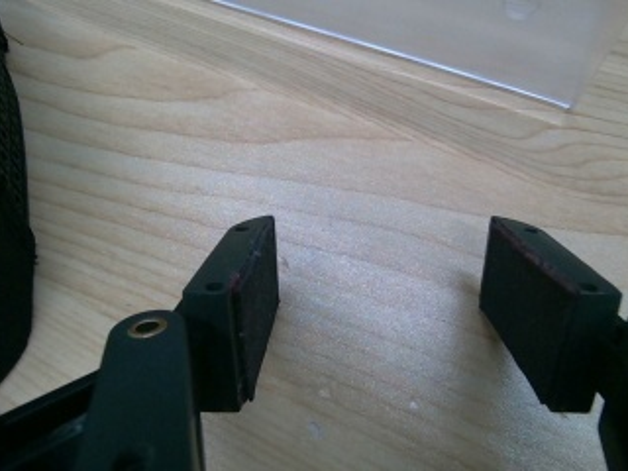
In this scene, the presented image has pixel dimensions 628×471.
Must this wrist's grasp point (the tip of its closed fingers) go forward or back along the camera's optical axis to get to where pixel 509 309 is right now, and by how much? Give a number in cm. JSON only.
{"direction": "back", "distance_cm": 2.9}

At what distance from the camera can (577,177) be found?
12.9 cm

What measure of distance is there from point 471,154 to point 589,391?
87 mm

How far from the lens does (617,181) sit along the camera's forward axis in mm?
128

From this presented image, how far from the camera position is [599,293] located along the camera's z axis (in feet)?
0.205

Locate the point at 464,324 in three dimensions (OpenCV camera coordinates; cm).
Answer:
(4.0, 2.4, 11.0)

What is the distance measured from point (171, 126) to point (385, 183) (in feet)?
0.251

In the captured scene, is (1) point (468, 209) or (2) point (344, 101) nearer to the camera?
(1) point (468, 209)

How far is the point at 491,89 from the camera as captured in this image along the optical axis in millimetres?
150

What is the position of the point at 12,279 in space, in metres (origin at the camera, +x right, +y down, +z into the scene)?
(-0.076, 0.011, 0.113)

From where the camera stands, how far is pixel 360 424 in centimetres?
10.0

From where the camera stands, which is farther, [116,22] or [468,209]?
[116,22]

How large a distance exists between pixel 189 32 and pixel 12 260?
11.1 cm

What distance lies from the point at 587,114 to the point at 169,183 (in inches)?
5.65

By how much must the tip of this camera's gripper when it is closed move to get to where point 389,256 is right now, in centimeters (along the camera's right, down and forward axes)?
(0.4, -0.1, 1.0)

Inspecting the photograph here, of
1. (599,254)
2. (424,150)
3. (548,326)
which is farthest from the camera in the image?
(424,150)

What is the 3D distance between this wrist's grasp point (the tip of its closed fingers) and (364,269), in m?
0.010

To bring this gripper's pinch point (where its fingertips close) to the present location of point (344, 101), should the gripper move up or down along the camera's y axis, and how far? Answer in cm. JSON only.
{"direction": "up", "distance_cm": 5.4}

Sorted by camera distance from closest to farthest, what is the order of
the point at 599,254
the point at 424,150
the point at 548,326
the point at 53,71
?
the point at 548,326 < the point at 599,254 < the point at 424,150 < the point at 53,71

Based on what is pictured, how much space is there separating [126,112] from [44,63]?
46 mm

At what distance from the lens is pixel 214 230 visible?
5.11 inches

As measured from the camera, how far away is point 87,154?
148mm

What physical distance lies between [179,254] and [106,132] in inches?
2.28

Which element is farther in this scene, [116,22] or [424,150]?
[116,22]

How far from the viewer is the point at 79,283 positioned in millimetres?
124

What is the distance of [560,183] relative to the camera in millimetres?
129

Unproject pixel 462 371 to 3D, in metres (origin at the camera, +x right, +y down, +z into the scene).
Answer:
(0.037, 0.034, 0.104)
